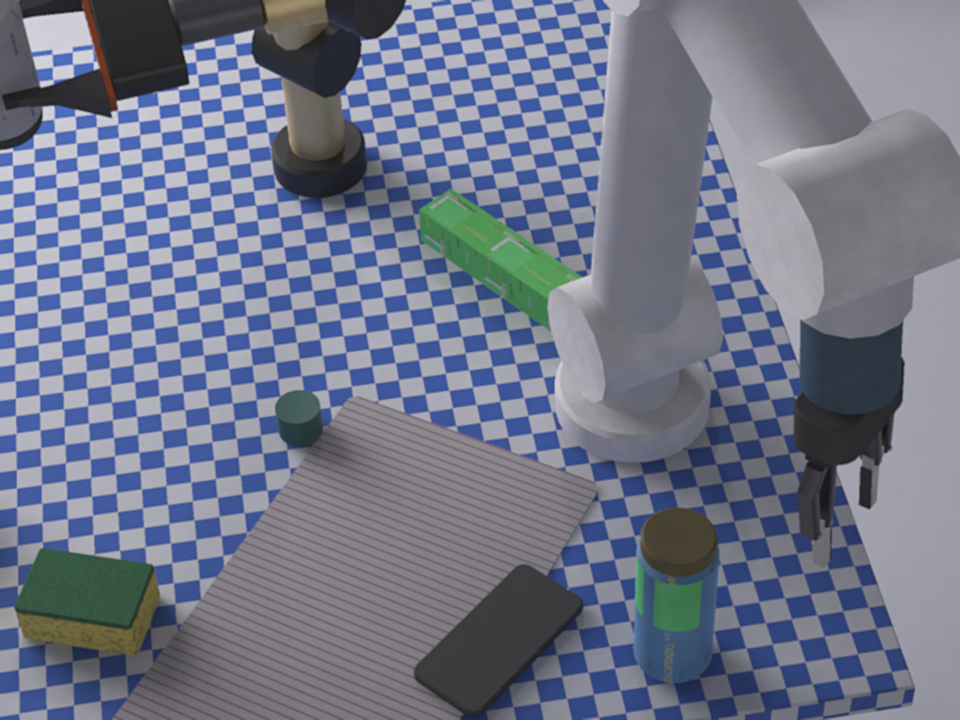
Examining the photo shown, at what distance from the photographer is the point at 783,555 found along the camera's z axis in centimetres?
174.3

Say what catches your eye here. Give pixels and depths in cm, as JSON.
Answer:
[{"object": "jar", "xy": [675, 595], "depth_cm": 157.3}, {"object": "phone", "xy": [498, 640], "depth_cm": 168.3}]

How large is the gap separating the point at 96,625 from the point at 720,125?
2.064 m

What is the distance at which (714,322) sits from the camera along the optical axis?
1.755 metres

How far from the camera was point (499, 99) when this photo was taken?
2152 millimetres

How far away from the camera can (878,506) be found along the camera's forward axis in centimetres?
296.1

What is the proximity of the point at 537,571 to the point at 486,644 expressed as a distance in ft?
0.270

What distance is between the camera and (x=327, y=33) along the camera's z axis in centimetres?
193.8

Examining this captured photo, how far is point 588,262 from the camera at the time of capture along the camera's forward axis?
1.986m

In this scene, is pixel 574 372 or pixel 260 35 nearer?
pixel 574 372

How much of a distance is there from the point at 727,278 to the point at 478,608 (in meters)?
0.442

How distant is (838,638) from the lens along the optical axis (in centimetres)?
168.5

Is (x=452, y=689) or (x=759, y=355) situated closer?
(x=452, y=689)

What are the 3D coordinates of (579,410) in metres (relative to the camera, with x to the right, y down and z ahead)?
(0.085, 0.043, 1.813)

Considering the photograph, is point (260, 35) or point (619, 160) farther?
point (260, 35)

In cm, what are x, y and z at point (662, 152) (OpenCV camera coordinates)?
(13.4, -15.2, 156.5)

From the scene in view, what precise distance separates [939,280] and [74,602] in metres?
1.904

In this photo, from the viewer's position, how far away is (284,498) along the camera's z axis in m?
1.801
